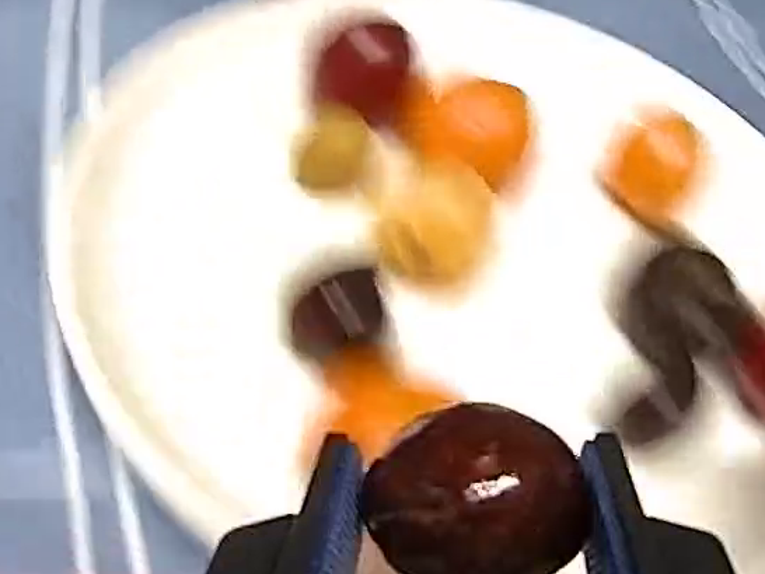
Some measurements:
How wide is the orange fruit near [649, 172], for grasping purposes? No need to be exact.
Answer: 32 millimeters
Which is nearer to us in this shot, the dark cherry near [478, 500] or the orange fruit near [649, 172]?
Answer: the dark cherry
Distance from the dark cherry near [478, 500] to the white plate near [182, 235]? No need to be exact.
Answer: 167 millimeters
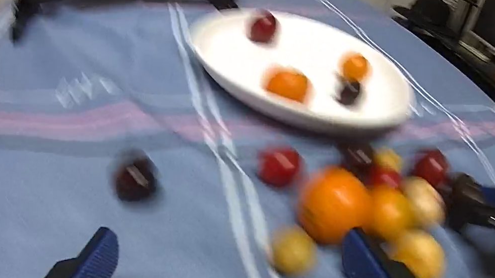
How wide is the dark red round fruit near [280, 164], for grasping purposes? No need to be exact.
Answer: 29 millimeters
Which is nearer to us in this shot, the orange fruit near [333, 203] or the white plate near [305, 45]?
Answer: the orange fruit
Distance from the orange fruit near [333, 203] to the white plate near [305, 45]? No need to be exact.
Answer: 295 millimeters
